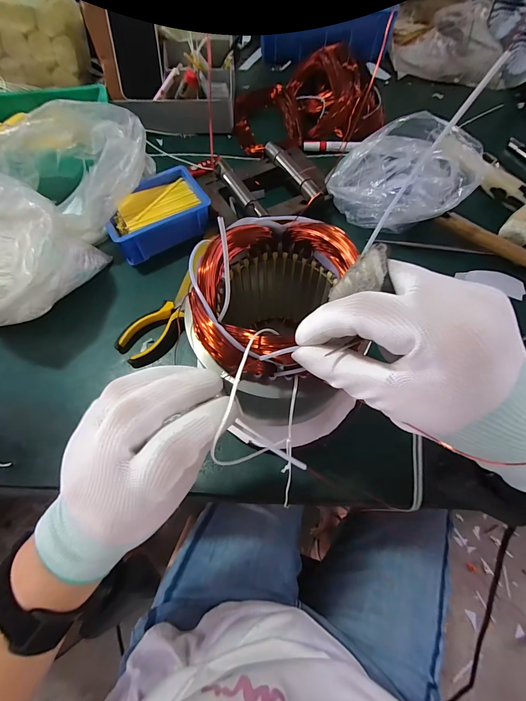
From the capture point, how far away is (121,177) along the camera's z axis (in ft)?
1.323

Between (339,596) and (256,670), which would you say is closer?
(256,670)

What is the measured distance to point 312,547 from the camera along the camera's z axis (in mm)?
891

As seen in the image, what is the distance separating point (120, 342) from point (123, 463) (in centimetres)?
27.6

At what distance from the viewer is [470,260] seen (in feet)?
1.568

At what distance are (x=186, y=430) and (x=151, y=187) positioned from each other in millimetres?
428

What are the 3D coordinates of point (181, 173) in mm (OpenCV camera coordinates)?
(-124, -270, 459)

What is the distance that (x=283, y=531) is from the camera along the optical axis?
1.591 ft

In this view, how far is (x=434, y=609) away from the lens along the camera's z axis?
1.462 feet

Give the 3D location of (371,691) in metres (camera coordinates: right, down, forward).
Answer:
(0.106, 0.334, 0.296)

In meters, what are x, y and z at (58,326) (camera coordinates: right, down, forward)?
(-0.276, -0.033, 0.407)

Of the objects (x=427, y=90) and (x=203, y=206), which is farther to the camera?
(x=427, y=90)

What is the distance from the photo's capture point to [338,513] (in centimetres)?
89.7

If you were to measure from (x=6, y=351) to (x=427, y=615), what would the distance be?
691 mm

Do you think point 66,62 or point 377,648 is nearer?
point 377,648

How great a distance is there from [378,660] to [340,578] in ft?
0.354

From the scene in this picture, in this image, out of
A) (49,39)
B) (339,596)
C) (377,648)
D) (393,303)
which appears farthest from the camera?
(49,39)

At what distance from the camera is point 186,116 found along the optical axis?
561 millimetres

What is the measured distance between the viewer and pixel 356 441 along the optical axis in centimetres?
32.8

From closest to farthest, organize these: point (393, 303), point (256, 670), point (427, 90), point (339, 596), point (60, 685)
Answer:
1. point (393, 303)
2. point (256, 670)
3. point (339, 596)
4. point (427, 90)
5. point (60, 685)

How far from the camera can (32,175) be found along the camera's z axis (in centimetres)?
43.5

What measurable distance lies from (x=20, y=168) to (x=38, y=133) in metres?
0.057

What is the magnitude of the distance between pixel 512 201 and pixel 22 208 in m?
0.705
